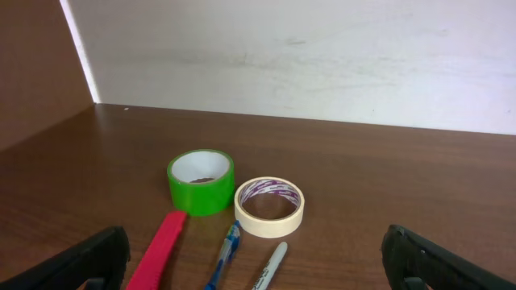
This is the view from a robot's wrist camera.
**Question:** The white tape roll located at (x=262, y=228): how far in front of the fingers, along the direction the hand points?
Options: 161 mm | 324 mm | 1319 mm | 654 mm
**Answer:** 161 mm

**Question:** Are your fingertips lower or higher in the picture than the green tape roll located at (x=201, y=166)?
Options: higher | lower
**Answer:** lower

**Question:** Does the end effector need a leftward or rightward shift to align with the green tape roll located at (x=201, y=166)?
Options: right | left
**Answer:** left

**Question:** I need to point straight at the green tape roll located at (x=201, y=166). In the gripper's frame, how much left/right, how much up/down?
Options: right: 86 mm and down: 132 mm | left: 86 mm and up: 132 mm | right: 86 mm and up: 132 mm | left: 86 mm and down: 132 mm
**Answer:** left: 86 mm and down: 132 mm

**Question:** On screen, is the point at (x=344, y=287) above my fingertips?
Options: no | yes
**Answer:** no

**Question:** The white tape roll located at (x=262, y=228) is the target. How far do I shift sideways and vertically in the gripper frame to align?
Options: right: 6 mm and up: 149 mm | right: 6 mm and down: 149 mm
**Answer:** right: 6 mm and down: 149 mm

